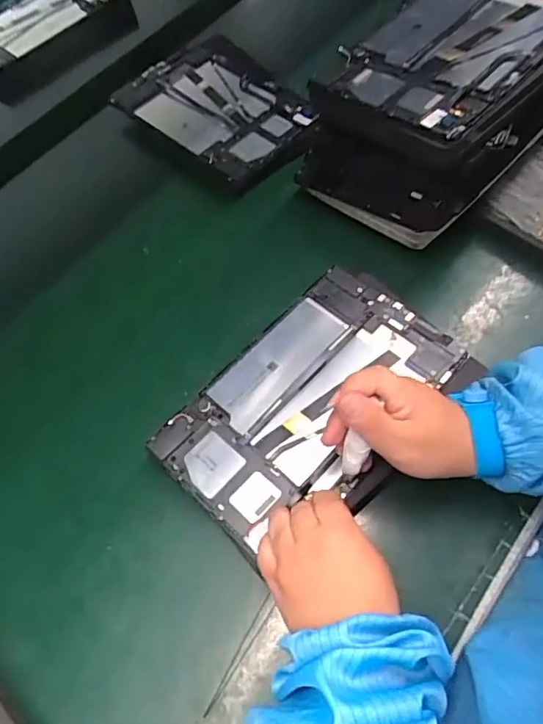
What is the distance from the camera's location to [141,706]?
387mm

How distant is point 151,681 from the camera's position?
395 millimetres

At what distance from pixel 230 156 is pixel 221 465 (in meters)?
0.370

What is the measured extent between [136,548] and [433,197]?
387 millimetres

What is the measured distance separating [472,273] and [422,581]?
0.959ft

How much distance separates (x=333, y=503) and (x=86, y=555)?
0.213 meters

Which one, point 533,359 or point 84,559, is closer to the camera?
point 533,359

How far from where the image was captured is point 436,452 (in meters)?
0.357

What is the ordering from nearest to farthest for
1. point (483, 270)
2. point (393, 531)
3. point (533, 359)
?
point (533, 359), point (393, 531), point (483, 270)

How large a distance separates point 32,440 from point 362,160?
1.297ft

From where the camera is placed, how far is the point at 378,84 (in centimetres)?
45.5

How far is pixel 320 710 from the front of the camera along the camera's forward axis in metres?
0.275

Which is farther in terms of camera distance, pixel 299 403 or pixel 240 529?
pixel 299 403

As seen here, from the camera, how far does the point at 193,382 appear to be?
19.94 inches

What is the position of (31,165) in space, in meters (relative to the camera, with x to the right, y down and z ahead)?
(-0.345, -0.283, 0.782)

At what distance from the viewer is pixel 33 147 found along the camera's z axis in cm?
75.5

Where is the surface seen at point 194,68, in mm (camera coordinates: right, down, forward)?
(-102, -388, 719)

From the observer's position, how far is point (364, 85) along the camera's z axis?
18.11 inches

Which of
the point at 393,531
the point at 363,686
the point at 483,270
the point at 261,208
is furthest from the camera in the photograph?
the point at 261,208

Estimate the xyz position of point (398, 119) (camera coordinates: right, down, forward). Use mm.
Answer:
(101, -191, 428)

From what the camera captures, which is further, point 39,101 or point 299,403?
point 39,101

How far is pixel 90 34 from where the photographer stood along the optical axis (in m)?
0.832

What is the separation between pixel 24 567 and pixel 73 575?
0.133ft
